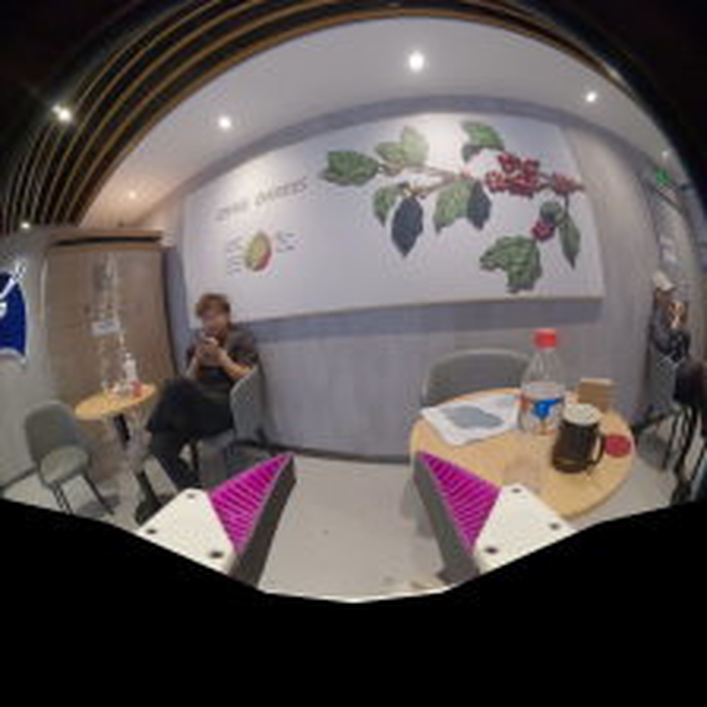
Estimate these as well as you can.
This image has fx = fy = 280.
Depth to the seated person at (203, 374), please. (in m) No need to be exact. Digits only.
1.61
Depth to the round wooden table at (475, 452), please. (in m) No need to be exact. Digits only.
0.48
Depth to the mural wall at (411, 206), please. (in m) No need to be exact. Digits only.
1.36
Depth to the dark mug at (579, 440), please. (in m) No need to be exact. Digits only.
0.32
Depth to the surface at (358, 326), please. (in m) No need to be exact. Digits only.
1.64
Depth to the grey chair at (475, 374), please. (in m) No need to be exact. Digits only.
1.33
